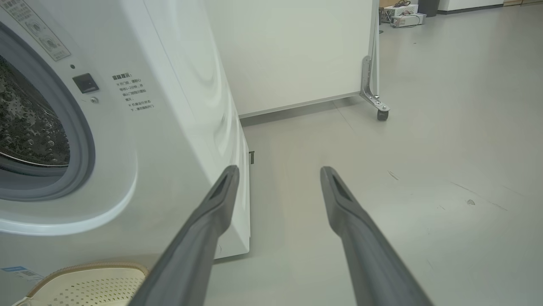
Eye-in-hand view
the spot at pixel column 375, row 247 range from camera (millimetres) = 64
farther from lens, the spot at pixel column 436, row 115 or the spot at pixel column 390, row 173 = spot at pixel column 436, row 115
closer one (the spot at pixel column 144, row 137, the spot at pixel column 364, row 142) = spot at pixel column 144, row 137
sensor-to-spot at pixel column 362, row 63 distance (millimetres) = 938
